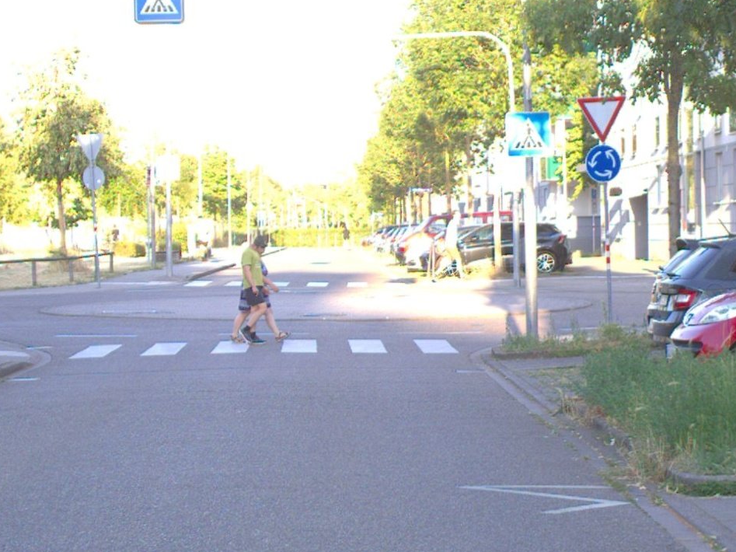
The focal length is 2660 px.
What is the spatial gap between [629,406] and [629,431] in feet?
3.99

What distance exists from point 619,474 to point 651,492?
44.2 inches

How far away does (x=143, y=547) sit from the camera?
13.0 meters

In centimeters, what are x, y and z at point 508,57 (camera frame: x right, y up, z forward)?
(385, 594, 7272)

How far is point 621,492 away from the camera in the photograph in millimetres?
15953

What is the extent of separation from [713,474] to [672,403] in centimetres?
156

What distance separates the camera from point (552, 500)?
15390 mm

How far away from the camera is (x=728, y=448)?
53.7 feet

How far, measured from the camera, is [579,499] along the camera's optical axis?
51.0 feet

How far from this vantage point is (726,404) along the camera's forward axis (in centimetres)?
1687

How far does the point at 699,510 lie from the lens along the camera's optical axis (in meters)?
14.9

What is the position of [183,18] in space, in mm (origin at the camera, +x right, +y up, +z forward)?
(-2971, 4122, 42906)

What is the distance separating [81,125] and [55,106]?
0.89 m

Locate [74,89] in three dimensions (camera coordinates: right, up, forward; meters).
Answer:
(-8.08, 5.09, 73.25)

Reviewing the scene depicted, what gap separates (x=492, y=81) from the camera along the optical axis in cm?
6877

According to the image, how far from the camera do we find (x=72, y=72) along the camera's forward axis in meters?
74.2
